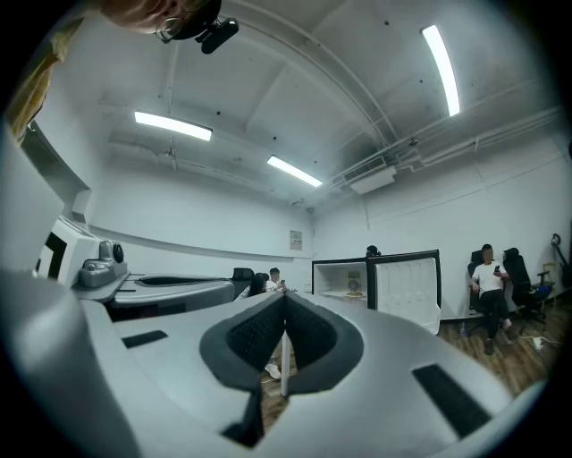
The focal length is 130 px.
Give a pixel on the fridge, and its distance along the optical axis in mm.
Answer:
(344, 278), 868 mm

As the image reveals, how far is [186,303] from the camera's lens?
0.248 ft

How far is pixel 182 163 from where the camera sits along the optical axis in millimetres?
2204

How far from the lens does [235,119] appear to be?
5.687ft

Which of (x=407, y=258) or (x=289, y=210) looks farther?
(x=289, y=210)

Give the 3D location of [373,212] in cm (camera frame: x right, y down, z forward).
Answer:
(191.3, -33.1, 264.3)

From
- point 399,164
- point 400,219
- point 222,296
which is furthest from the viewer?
point 400,219

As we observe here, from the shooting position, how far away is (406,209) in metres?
2.073

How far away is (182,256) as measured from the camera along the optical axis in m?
2.114

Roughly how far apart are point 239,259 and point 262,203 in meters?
1.470

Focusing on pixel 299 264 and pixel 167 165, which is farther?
pixel 299 264

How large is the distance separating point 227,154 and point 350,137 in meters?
2.367

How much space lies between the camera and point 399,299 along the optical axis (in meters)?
0.453

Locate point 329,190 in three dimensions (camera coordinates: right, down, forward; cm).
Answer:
(106.2, -91.3, 313.2)

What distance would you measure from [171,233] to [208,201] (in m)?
0.982

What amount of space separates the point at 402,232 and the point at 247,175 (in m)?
3.363

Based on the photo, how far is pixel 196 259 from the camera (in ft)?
7.332

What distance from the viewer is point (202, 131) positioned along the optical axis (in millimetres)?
1348
